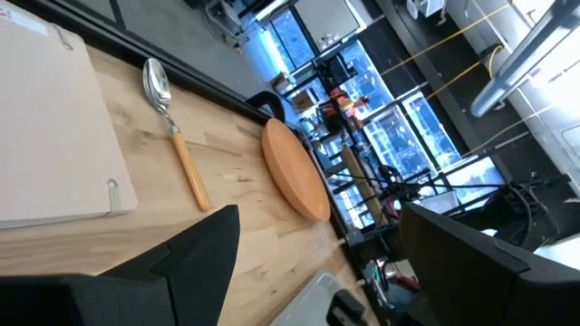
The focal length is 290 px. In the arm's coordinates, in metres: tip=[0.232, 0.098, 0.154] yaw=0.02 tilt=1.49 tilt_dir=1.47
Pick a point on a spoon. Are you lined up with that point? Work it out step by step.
Spoon: pixel (172, 127)
Going straight down, the gripper lands: below the picture
Gap right in the picture ≈ -0.034 m
Gap up in the picture ≈ 0.237 m
Picture right, in the arm's axes = (cos(yaw), sin(yaw)) = (cos(0.02), sin(0.02)) = (1.000, 0.020)
Picture up, in the arm's axes = (-sin(yaw), cos(yaw)) = (-0.020, 1.000)
Move = gap right * picture right + gap up * picture up = -0.034 * (1.000, 0.020) + 0.237 * (-0.020, 1.000) = (-0.039, 0.236) m
New position = tip + move = (0.232, 0.098) + (-0.039, 0.236) = (0.193, 0.334) m
Length of the move = sqrt((-0.039)^2 + 0.236^2) = 0.239 m
Lined up (within 0.02 m)? 0.239 >= 0.02, so no
